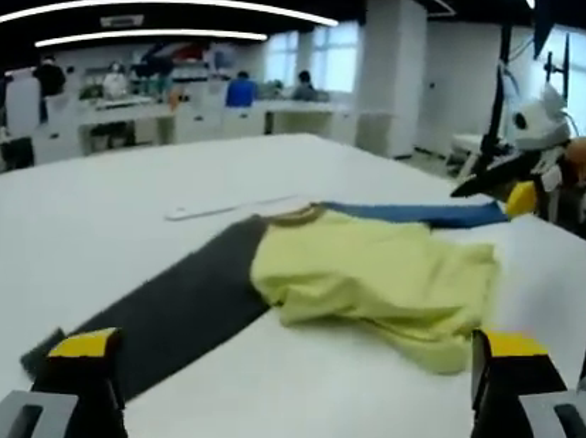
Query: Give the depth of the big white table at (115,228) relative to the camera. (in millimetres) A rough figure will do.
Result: 428 mm.
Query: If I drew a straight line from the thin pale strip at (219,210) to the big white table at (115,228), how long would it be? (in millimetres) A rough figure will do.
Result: 185 mm.
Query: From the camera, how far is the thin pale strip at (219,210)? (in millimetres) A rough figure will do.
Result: 518 mm.
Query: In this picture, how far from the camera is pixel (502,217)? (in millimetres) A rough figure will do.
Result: 554 mm.
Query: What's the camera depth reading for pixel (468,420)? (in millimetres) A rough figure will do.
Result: 173 mm.
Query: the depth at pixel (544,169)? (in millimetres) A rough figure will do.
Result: 235 mm.
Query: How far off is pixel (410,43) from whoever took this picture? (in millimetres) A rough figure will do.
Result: 3653 mm.
